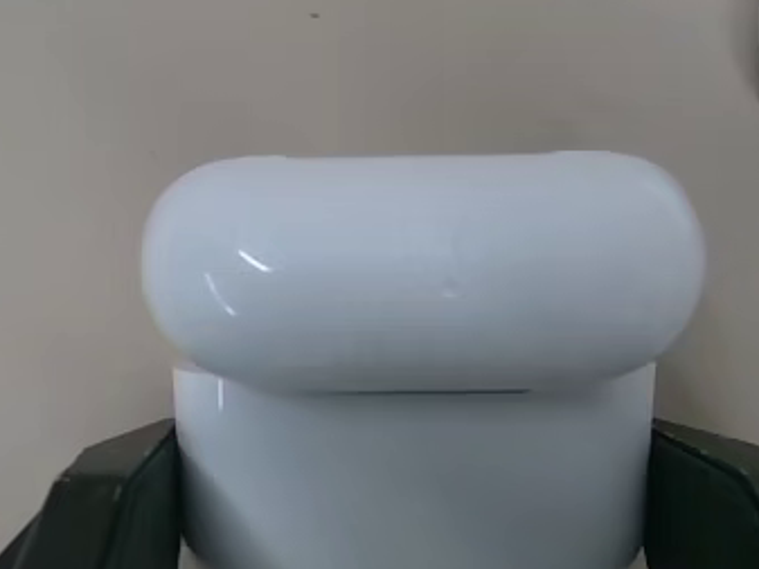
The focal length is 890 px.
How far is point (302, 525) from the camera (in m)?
0.09
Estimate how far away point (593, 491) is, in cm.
8.5
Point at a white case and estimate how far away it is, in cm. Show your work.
Pixel: (415, 405)
Edges: (174, 399), (654, 389)
Size in the image = sqrt((654 - 174)^2 + (399 - 389)^2) = 480 px
Real size: about 4.6 cm
Depth = focal length * real size / size in the image = 890 * 4.6 / 480 = 8.5 cm
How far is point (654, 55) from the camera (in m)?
0.10
